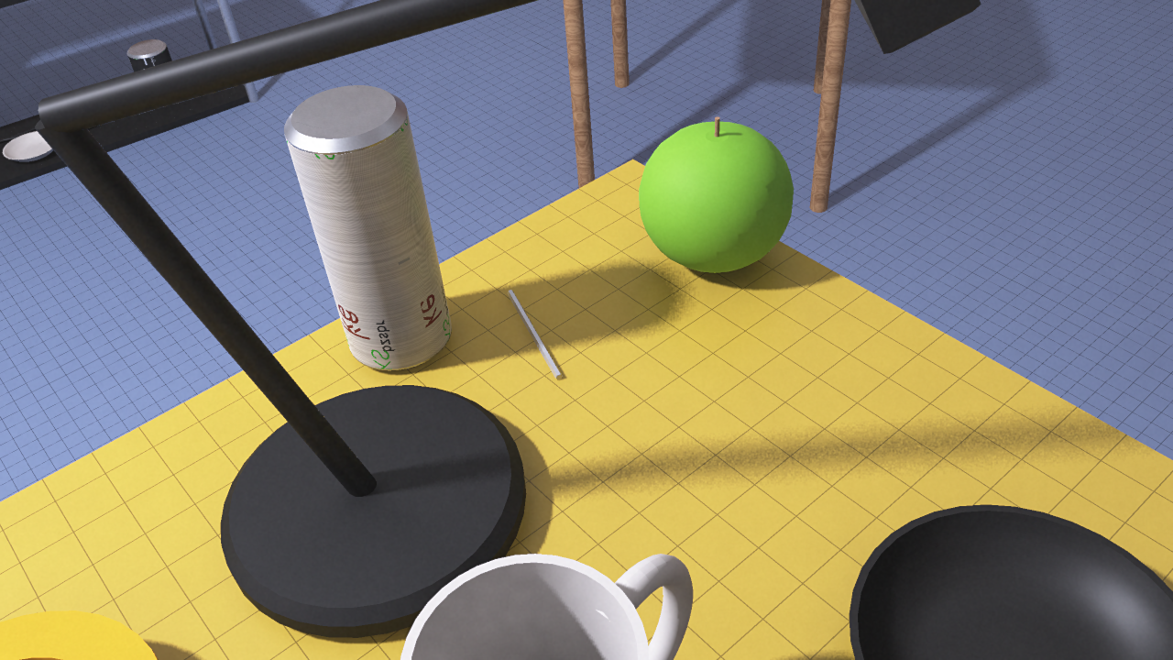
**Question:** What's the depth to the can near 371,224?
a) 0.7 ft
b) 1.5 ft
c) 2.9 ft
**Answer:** b)

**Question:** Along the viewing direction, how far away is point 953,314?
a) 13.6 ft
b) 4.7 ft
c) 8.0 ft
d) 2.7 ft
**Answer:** b)

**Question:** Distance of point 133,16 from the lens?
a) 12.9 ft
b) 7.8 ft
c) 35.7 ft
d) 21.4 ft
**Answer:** b)

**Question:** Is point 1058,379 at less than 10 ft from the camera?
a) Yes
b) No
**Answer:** a)

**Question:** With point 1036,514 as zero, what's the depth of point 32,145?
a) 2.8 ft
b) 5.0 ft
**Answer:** b)

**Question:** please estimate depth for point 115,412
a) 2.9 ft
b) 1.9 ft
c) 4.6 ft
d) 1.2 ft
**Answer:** c)

